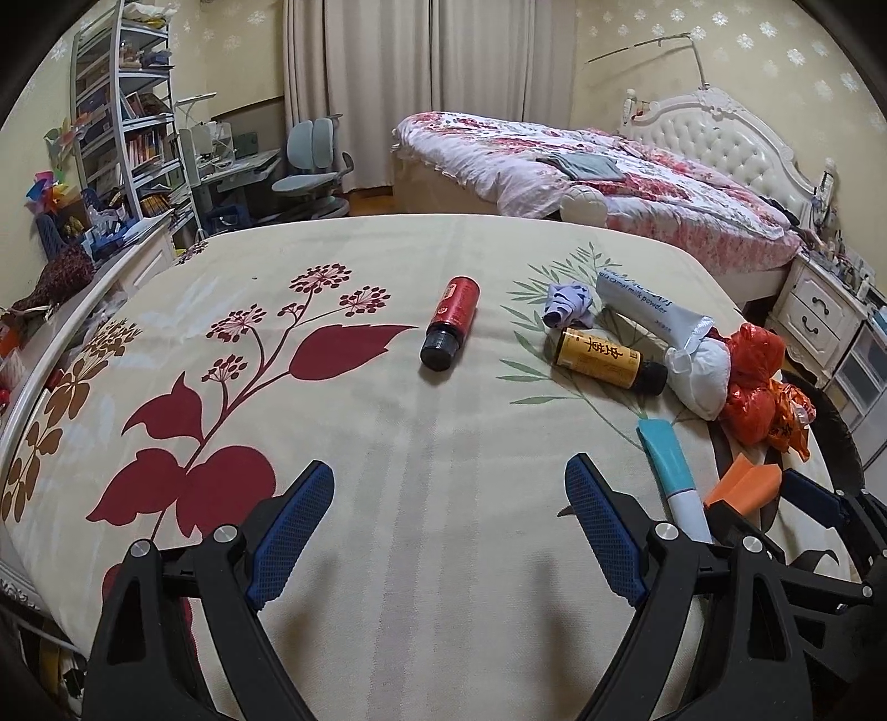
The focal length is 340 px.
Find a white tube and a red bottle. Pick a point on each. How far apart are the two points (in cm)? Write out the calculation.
White tube: pixel (649, 308), depth ≈ 19.3 cm
Red bottle: pixel (452, 319), depth ≈ 19.9 cm
Gap across the image ≈ 13.1 cm
Depth gap = 19.9 − 19.3 = 0.6 cm
Distance = √(gap across the image² + depth gap²) = √(13.1² + 0.6²) = 13.1 cm
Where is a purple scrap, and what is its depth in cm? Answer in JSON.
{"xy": [569, 303], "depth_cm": 21.1}
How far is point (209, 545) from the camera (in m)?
0.060
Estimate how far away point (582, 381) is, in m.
0.192
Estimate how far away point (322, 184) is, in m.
1.857
